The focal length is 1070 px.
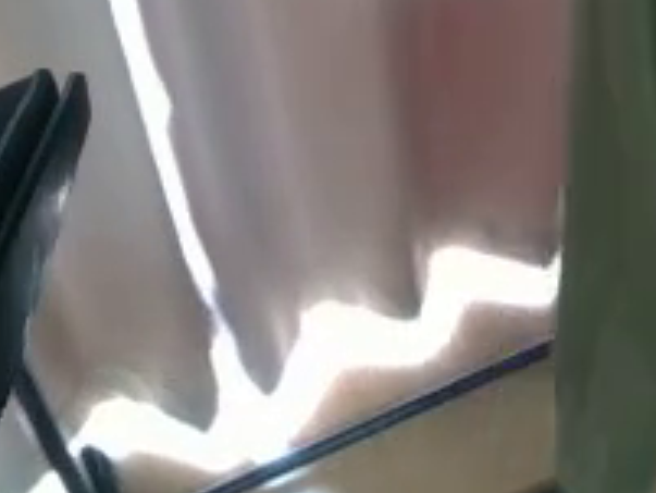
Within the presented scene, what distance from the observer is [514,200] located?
119.5 centimetres

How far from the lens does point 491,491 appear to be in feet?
3.754

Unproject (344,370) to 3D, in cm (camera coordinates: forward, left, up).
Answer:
(124.6, -2.0, -14.0)

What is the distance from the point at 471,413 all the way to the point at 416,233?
0.691 feet

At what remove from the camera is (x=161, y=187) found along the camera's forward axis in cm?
94.4

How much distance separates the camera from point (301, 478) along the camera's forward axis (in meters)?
1.178

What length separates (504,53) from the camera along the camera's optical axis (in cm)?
102.0

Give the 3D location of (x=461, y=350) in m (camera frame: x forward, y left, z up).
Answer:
(1.242, -0.155, -0.119)

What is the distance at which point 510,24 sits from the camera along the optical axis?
0.994 m

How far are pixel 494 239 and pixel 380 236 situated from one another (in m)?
0.164

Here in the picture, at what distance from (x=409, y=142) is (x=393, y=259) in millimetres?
167

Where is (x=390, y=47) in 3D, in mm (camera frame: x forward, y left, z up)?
(941, -55, 178)

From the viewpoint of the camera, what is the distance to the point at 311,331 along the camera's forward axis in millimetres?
1257

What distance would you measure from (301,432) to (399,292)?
189 mm

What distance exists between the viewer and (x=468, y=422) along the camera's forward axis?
1.193 m

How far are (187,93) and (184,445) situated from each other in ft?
1.602

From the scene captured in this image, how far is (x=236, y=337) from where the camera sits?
1140 millimetres

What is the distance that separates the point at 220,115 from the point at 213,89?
3.2 cm
